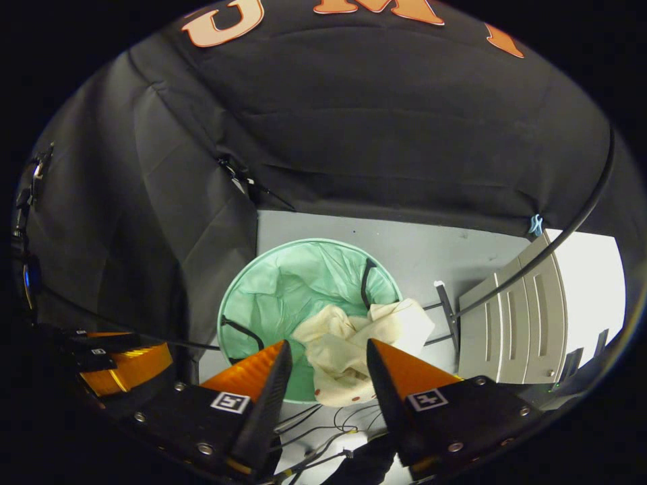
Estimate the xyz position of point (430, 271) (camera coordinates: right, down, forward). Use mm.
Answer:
(462, 139, 835)

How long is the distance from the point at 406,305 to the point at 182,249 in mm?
803

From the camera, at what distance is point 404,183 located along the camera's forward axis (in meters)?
0.779

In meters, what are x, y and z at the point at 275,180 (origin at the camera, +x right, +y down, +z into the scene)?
(-0.208, -0.307, 0.885)

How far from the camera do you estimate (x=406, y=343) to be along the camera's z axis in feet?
0.965

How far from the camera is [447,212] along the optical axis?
852 mm

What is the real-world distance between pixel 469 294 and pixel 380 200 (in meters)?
0.571

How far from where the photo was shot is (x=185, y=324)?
721mm

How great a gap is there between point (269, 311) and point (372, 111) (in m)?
0.729

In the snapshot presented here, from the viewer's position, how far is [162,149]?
54.2 cm

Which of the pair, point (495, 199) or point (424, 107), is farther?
point (495, 199)

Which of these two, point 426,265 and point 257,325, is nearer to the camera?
point 257,325

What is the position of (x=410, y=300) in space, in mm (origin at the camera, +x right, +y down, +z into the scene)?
(150, 114, 335)

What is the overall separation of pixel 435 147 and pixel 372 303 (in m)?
0.610

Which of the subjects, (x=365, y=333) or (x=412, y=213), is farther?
(x=412, y=213)

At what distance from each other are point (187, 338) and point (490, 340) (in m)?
1.126

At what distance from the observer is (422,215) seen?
90.3 centimetres

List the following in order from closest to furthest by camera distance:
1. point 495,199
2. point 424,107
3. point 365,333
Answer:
point 365,333
point 424,107
point 495,199

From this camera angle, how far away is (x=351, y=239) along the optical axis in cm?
97.0

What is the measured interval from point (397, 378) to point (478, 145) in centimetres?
80.7

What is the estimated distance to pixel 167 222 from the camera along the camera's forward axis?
25.34 inches

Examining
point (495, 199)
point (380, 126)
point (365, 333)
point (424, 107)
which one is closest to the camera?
point (365, 333)

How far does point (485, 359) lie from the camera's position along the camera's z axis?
0.382m
